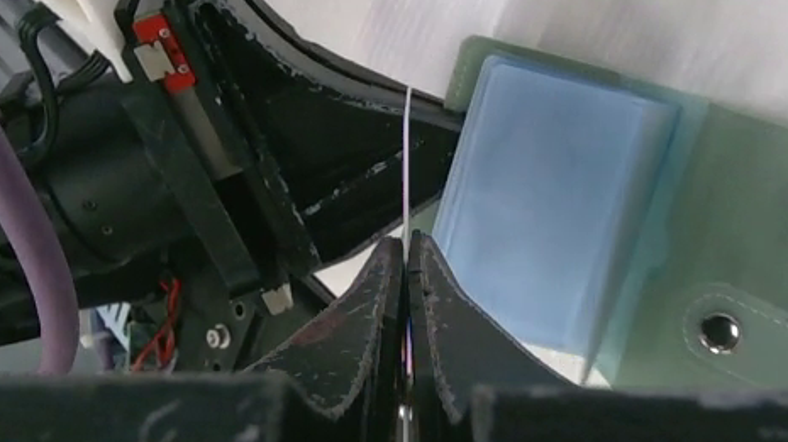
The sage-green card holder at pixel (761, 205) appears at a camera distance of 8.3 inches.
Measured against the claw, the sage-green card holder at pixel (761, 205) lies right.
